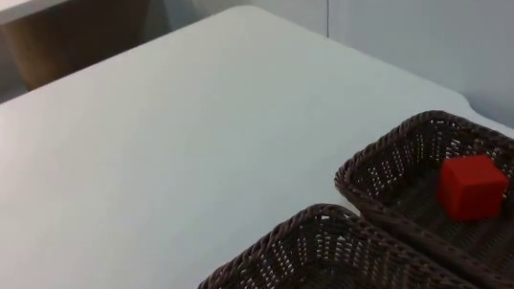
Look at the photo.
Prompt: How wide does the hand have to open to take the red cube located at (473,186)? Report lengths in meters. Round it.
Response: Roughly 0.07 meters.

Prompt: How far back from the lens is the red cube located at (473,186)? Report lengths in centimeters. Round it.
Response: 59 centimeters from the camera.

